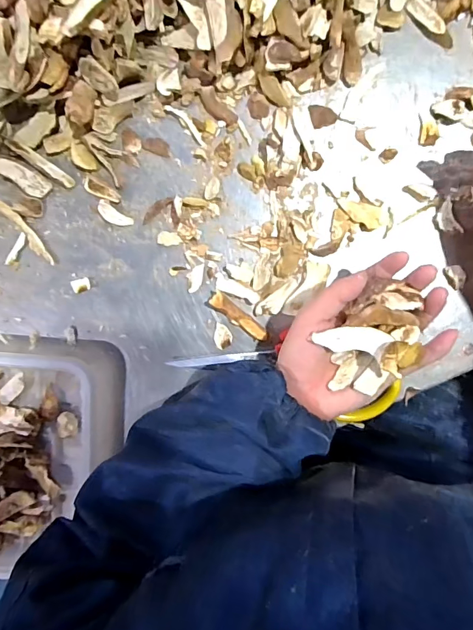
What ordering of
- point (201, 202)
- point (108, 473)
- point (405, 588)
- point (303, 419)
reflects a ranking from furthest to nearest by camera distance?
point (201, 202), point (108, 473), point (303, 419), point (405, 588)

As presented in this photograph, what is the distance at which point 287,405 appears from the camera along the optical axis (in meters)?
0.299

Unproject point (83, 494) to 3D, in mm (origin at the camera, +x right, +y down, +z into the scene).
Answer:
(-120, 141, 333)

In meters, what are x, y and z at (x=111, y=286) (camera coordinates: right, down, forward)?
(-0.112, -0.025, 0.381)

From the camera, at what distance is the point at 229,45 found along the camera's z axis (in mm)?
329

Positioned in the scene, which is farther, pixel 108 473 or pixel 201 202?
pixel 201 202

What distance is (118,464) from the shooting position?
339mm

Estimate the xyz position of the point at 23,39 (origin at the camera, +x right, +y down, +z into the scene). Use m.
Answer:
(-0.155, -0.200, 0.309)

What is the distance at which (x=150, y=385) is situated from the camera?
0.389 meters

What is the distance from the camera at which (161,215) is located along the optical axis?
1.224 feet

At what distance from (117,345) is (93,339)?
0.079 feet

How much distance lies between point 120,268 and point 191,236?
7.0cm

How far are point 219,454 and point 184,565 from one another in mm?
80

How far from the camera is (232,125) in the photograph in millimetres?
363

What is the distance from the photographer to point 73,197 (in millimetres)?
374

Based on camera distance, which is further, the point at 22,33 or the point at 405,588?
the point at 22,33

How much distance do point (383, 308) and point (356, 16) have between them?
0.806 ft

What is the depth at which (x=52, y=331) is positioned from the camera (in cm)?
38.9

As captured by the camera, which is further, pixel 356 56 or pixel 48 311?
pixel 48 311

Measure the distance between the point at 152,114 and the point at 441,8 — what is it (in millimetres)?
254

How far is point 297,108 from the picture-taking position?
348mm

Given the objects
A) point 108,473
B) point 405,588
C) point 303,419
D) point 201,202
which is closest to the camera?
point 405,588

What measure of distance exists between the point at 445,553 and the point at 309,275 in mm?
220
